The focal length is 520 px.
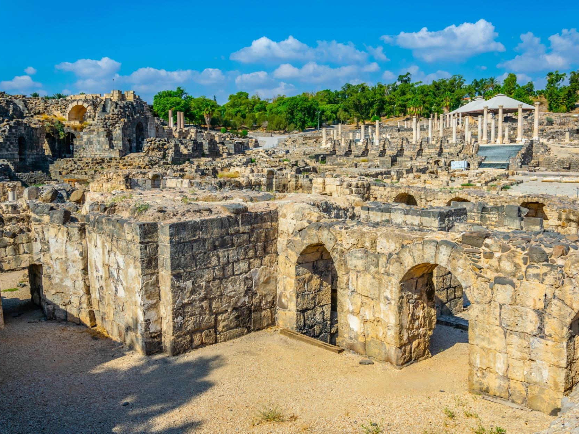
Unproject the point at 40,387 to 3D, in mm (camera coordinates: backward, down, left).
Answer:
(-7491, 2432, 3564)

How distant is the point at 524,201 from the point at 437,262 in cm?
1146

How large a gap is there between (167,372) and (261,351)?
1.61m

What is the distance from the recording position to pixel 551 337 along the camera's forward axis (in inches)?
240

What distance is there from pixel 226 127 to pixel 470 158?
4294cm

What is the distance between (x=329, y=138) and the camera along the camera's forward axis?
5771cm

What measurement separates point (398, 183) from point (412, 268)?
56.2ft

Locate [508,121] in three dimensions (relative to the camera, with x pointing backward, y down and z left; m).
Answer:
(-64.00, -11.92, -27.21)

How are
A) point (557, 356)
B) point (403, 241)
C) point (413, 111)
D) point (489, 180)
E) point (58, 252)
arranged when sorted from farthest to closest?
point (413, 111) → point (489, 180) → point (58, 252) → point (403, 241) → point (557, 356)

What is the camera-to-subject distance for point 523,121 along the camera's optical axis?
60119mm

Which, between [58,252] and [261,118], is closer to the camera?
[58,252]

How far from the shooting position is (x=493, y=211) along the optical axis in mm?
11773

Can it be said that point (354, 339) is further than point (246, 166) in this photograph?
No

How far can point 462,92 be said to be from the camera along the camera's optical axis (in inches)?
3089

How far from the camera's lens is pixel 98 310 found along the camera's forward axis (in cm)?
985

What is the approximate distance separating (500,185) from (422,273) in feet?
52.8

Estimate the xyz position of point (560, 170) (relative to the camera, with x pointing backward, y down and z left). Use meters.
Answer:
(-33.18, -3.00, -17.49)

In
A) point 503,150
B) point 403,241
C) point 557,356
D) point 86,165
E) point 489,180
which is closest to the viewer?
point 557,356

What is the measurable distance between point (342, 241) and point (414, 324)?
1.72 m

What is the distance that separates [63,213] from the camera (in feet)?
32.6

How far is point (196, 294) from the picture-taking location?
8.54 metres

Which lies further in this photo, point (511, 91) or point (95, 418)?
point (511, 91)

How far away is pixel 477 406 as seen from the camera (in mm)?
6530
